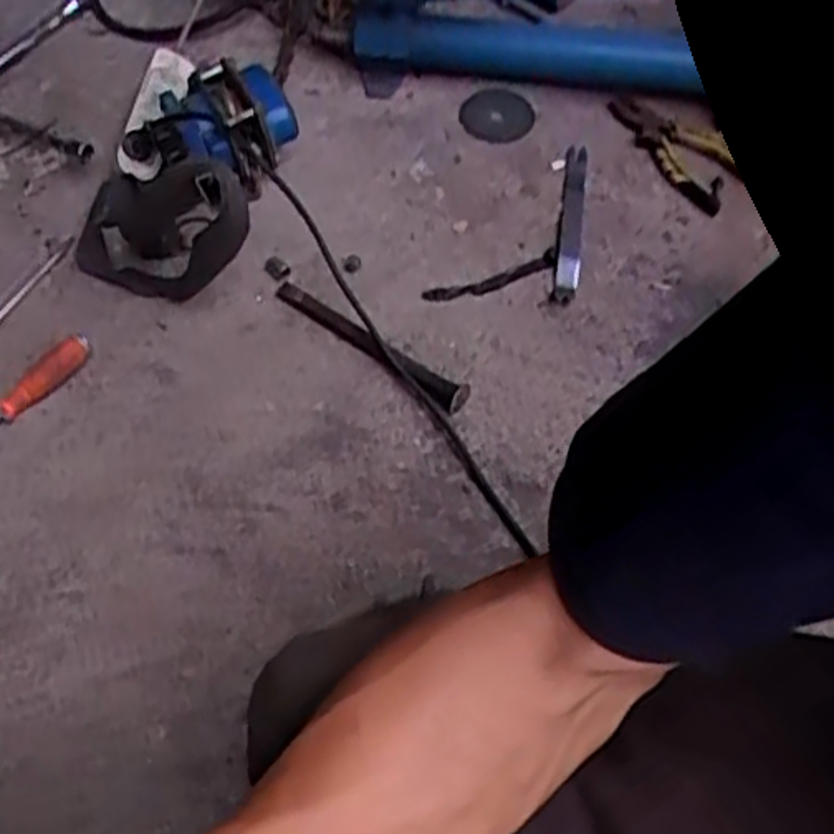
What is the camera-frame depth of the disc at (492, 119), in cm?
108.0
